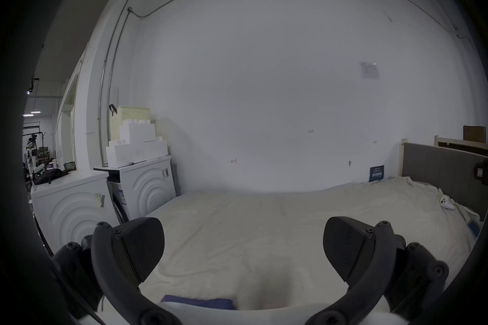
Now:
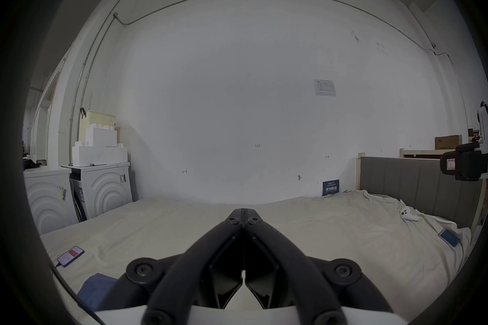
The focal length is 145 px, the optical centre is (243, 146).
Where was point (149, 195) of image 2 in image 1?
[194, 186]
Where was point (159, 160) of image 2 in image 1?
[204, 150]
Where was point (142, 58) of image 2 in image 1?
[170, 46]
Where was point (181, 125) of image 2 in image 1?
[227, 113]
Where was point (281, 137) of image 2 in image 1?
[333, 122]
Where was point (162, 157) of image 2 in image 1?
[208, 147]
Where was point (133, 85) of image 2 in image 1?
[165, 75]
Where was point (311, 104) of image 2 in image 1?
[359, 88]
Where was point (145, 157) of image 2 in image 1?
[188, 149]
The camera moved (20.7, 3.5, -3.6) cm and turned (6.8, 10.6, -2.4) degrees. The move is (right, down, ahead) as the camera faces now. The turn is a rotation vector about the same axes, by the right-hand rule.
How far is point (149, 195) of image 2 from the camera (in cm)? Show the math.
Match in image 1: (194, 186)
Lens distortion: too large to triangulate
Depth ~ 121.2 cm
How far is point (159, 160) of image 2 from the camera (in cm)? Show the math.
Match in image 1: (204, 150)
Lens distortion: too large to triangulate
Depth ~ 121.6 cm
